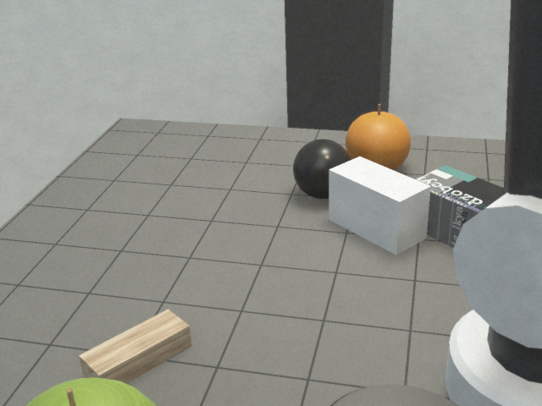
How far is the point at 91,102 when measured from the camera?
2.852 meters

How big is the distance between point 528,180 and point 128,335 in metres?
0.258

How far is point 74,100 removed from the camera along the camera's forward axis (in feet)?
9.466

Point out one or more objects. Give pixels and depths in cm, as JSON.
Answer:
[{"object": "ball", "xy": [318, 166], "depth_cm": 59.5}]

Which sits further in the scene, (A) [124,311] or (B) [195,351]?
(A) [124,311]

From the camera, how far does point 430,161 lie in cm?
68.6

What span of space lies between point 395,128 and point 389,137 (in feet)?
0.035

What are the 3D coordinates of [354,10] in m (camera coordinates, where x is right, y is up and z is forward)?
(0.220, 0.509, 1.855)

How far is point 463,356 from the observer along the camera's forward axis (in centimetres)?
39.0

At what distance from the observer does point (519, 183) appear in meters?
0.334

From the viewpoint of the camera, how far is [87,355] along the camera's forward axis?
0.429 metres

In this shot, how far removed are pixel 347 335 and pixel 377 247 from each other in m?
0.111

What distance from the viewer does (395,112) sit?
2647mm

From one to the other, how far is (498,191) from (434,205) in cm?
4.9

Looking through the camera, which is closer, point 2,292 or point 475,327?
point 475,327

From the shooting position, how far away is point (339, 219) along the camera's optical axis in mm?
584

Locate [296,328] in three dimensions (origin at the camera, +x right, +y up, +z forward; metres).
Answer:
(0.017, -0.084, 0.471)

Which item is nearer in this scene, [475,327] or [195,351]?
[475,327]
